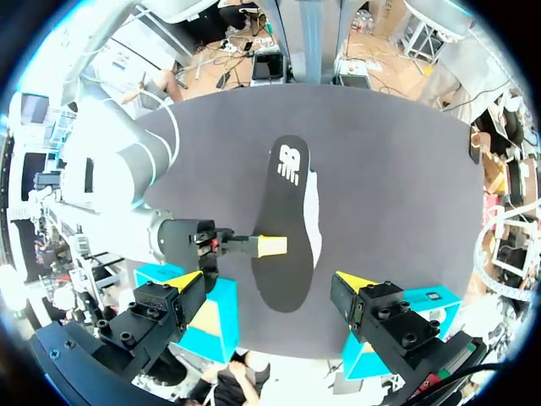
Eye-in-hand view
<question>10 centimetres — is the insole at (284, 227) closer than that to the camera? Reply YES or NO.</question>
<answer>NO.</answer>
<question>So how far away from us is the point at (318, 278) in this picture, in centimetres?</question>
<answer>Its depth is about 48.5 centimetres.</answer>
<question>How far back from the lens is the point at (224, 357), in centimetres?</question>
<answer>Close to 42.2 centimetres.</answer>
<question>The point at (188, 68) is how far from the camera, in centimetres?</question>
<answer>Approximately 137.6 centimetres.</answer>
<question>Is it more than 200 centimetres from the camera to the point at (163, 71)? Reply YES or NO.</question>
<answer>NO.</answer>
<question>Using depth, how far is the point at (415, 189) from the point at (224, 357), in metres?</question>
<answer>0.808 metres</answer>
